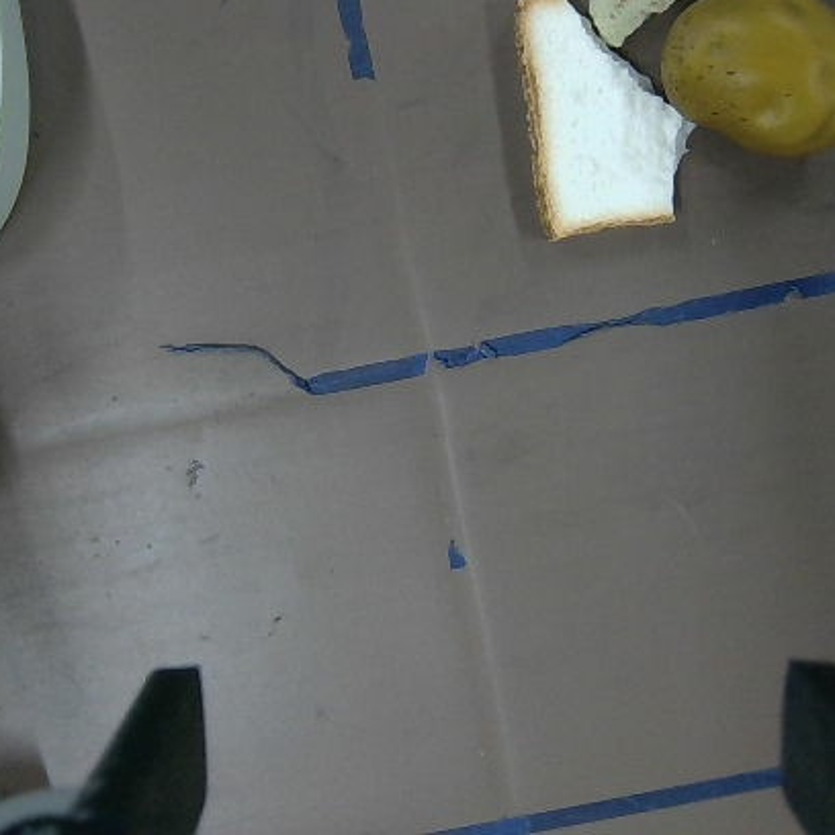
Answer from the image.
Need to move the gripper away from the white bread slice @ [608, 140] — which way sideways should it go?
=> Left.
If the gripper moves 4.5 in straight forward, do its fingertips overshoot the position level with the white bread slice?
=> No.
